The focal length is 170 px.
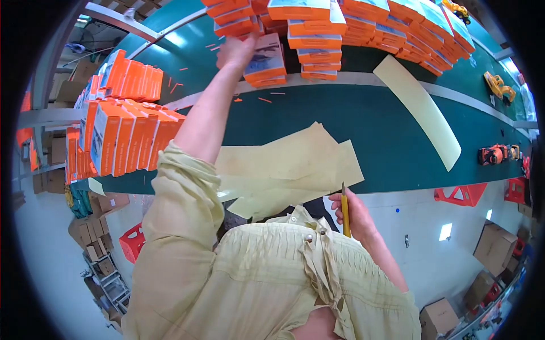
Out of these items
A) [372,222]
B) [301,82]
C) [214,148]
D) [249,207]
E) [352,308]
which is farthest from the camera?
[249,207]

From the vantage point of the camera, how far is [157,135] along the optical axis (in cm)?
31.0

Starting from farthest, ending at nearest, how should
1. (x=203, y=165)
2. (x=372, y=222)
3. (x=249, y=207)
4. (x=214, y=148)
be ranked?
1. (x=249, y=207)
2. (x=372, y=222)
3. (x=214, y=148)
4. (x=203, y=165)

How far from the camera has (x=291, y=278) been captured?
6.78 inches

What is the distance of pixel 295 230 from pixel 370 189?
0.301 meters

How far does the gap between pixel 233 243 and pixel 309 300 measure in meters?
0.115

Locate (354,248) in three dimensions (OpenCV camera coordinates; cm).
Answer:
(10.7, 10.0, 21.6)

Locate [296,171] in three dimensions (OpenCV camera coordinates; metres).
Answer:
(0.046, -0.018, 0.450)

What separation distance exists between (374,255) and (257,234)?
0.848 ft

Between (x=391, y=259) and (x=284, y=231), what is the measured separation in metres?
0.262

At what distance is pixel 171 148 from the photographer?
19.9 centimetres

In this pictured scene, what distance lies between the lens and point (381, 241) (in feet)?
0.995

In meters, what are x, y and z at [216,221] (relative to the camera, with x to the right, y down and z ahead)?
(-0.095, 0.066, 0.247)

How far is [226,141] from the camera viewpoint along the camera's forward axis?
0.483m

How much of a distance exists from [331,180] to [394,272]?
28.4cm

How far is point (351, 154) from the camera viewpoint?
0.424m

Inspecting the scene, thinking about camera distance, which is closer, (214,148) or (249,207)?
(214,148)

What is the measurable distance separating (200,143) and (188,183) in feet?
0.193

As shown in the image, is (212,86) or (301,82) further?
(301,82)

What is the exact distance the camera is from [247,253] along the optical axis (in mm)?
202

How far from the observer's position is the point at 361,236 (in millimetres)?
324

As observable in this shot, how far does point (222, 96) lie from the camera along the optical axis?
0.244 metres

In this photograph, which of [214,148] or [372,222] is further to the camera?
[372,222]
